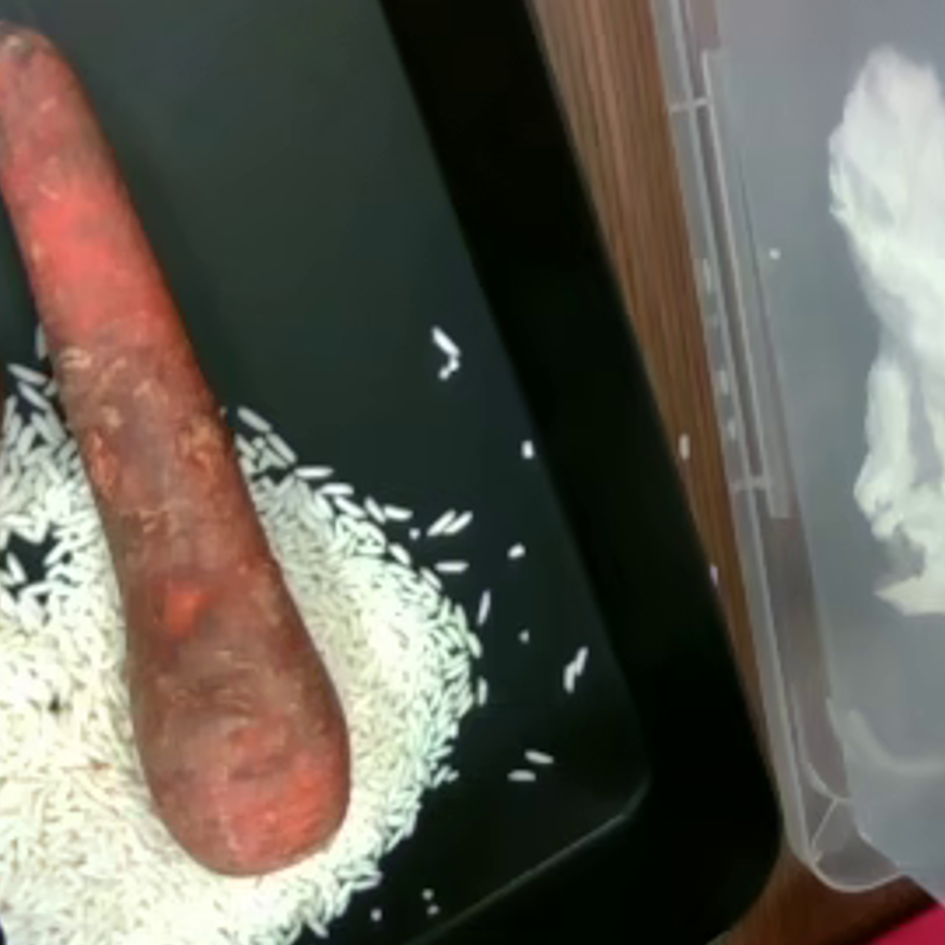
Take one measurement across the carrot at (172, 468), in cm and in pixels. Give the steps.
Actual size ≈ 13.7 cm
Edges: (72, 72), (275, 869)
Size in the image = √((275 - 72)² + (869 - 72)²) = 822 px
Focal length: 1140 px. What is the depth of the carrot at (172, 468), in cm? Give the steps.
Depth = focal length · actual size / size in the image = 1140 · 13.7 / 822 = 19.0 cm
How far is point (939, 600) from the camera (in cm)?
22.2
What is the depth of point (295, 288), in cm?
21.5
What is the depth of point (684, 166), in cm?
24.0
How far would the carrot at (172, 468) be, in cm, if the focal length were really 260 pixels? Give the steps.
Depth = focal length · actual size / size in the image = 260 · 13.7 / 822 = 4.3 cm
